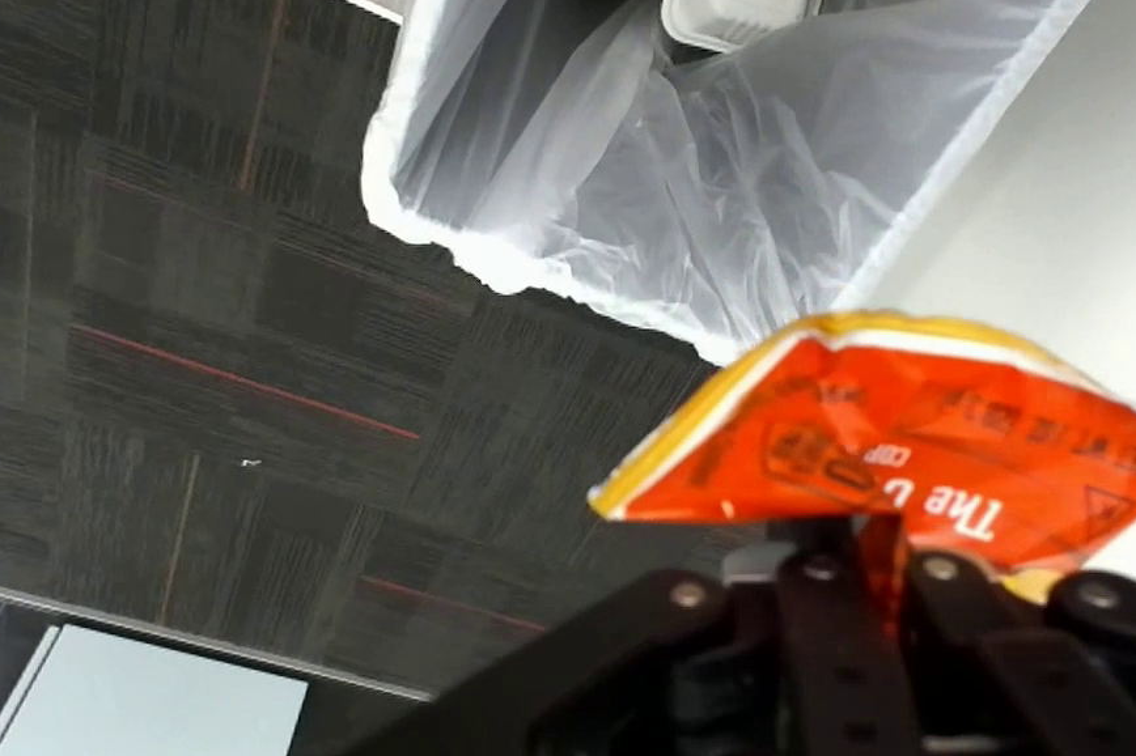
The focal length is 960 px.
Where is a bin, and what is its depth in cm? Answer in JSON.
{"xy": [704, 190], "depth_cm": 78.7}
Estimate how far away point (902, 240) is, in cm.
69.1
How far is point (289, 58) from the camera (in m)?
1.332
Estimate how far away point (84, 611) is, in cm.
220.2
